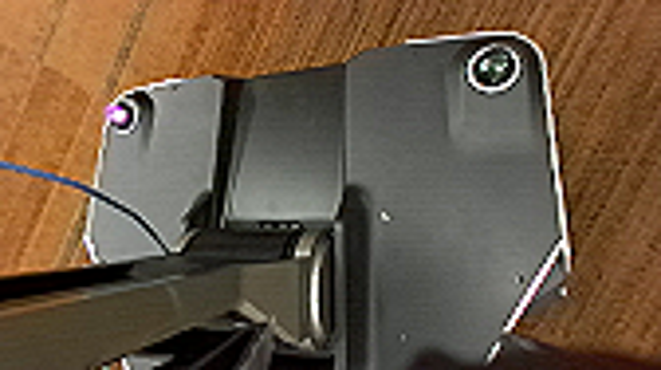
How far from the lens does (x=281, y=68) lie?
793 millimetres

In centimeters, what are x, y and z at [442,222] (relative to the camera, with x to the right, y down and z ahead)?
(12.5, 4.1, 39.4)

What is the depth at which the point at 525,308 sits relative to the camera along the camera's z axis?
365 mm

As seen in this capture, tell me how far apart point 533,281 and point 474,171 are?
0.13 m

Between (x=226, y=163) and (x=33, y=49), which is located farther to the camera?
(x=33, y=49)

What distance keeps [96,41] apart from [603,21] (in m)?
1.19

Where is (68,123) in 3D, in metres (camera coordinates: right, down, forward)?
(-0.733, -0.173, 0.996)

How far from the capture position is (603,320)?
0.57 metres

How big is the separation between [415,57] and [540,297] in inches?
12.04

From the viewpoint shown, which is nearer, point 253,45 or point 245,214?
point 245,214

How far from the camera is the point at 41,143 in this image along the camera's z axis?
1.03m

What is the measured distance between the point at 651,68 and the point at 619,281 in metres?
0.35

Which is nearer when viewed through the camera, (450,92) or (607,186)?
(450,92)

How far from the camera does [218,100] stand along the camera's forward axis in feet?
1.72

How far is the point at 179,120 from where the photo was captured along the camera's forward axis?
540 millimetres

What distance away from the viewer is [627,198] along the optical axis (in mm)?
580

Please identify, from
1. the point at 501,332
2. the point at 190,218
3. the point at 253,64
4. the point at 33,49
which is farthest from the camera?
the point at 33,49

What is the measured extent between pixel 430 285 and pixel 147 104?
0.50 metres

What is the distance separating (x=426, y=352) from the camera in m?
0.37

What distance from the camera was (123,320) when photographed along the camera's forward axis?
0.623 feet

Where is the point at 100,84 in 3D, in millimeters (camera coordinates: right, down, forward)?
(-627, -276, 970)

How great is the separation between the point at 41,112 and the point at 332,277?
112.0cm

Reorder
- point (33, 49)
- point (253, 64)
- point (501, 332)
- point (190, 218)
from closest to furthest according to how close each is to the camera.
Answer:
point (501, 332) → point (190, 218) → point (253, 64) → point (33, 49)
